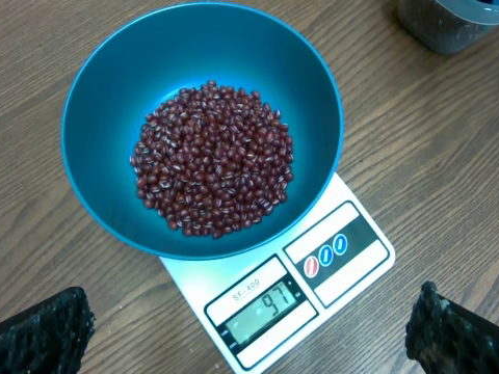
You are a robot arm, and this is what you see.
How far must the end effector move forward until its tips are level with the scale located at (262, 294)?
Approx. 12 centimeters.
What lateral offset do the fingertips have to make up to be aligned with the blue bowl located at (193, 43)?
5 centimeters to the left.
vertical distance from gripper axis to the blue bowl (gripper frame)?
6 centimeters up.
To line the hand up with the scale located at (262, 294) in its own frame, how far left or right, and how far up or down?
1 centimeter to the right, 11 centimeters down.
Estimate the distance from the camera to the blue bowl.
Approx. 25 centimeters.
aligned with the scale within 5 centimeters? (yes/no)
No.
